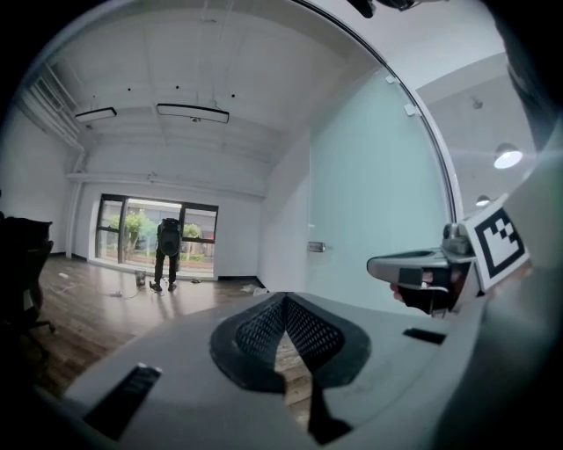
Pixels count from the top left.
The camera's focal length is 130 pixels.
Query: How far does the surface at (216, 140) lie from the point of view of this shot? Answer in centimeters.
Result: 256.2 centimeters
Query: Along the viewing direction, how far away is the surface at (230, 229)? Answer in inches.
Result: 113.1 inches
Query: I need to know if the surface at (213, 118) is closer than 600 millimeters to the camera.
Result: No
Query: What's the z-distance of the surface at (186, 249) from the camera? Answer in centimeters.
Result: 265.5 centimeters
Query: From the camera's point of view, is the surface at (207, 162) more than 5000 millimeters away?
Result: No
